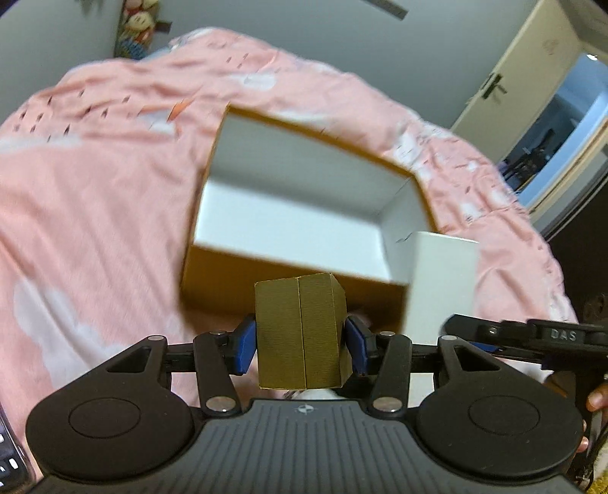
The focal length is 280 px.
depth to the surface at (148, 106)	14 in
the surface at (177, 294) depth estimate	9 in
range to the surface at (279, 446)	2 in
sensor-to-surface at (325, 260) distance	15 in
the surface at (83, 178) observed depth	8 in
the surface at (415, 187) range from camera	16 in
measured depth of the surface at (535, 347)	6 in
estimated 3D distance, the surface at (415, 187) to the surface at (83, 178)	17 in
